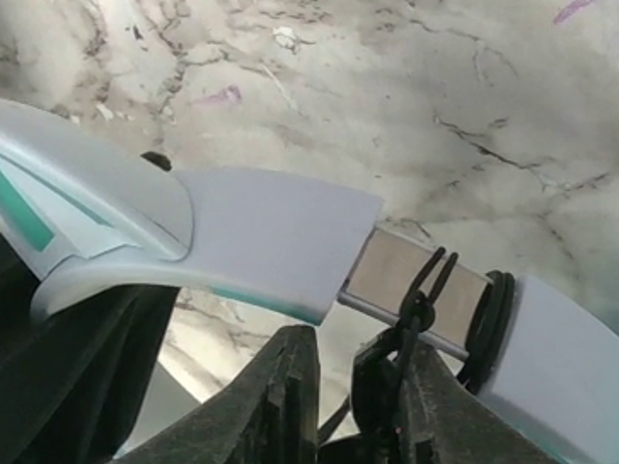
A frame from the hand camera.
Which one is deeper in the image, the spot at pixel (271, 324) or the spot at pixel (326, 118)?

The spot at pixel (271, 324)

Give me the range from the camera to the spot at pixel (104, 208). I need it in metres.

About 0.137 m

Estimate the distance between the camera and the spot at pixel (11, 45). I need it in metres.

About 0.293 m

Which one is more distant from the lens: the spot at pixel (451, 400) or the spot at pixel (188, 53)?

The spot at pixel (188, 53)

